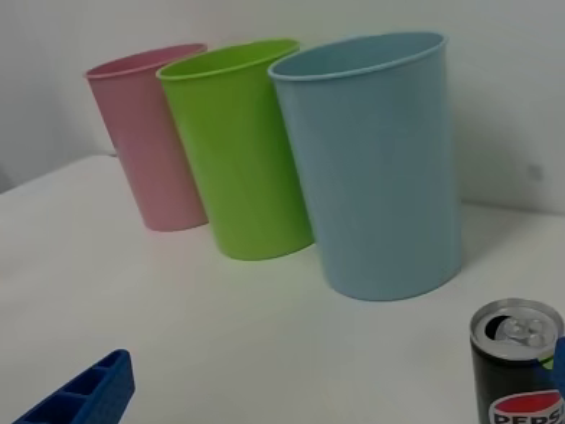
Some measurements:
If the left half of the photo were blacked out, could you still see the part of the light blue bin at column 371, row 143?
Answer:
yes
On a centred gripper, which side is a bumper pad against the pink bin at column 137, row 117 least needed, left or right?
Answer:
right
